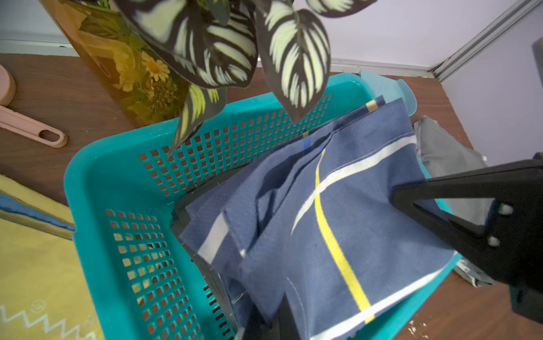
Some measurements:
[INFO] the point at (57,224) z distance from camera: 21.2 cm
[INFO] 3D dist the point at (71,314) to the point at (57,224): 9.0 cm
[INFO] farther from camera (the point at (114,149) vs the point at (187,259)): The point at (187,259)
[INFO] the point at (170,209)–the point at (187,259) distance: 6.3 cm
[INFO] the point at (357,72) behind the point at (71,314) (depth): 27.0 cm
